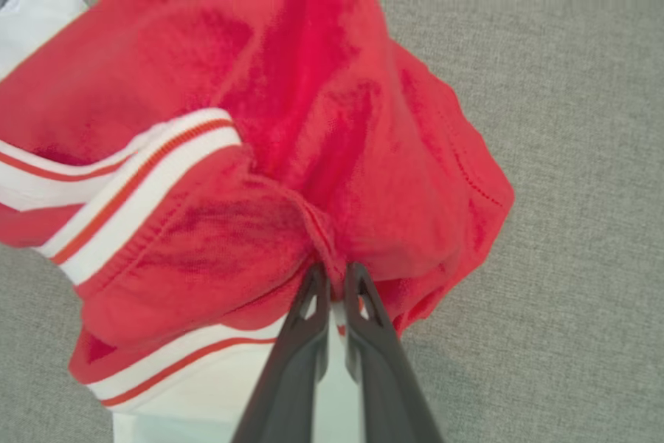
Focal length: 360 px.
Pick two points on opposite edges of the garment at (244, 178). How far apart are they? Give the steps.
Physical span: about 15.0 cm
Opposite edges: (80, 296), (413, 57)
Apparent span = sqrt((413 - 80)^2 + (296 - 57)^2) = 410 px
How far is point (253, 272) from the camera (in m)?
0.114
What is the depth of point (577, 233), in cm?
16.1
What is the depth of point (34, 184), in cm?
13.0
